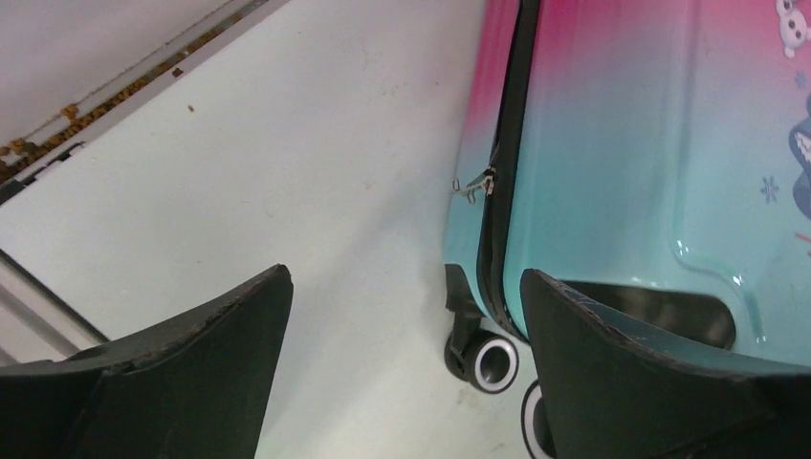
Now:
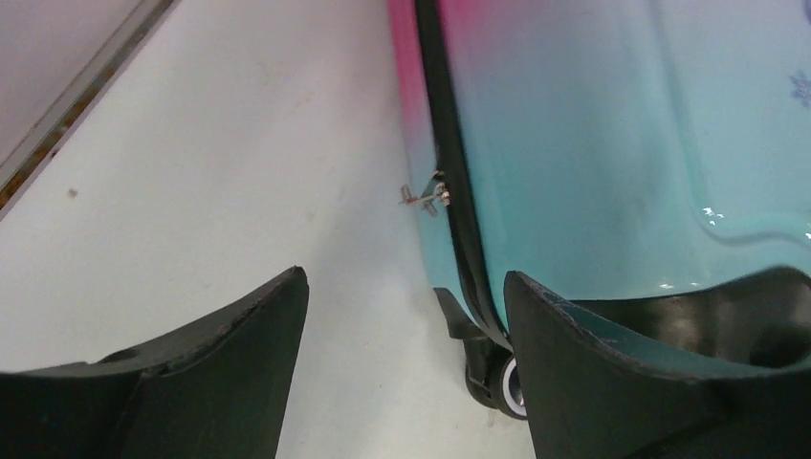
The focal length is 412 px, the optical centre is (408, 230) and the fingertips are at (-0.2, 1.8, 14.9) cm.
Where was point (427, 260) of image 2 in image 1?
[447, 239]
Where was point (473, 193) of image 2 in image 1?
[515, 188]
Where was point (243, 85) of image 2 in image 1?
[344, 63]
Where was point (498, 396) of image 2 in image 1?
[470, 369]
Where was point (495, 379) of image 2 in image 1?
[471, 353]
